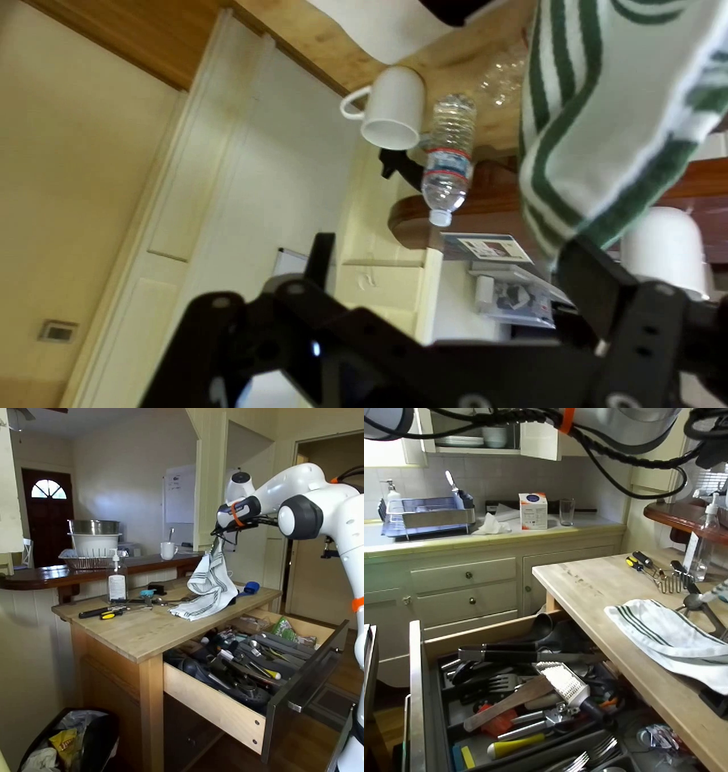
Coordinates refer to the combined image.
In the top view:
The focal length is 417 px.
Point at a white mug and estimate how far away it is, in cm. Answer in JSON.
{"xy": [393, 107], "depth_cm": 54.7}
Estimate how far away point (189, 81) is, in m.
2.313
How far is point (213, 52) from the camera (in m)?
1.720
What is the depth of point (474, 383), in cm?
7.3
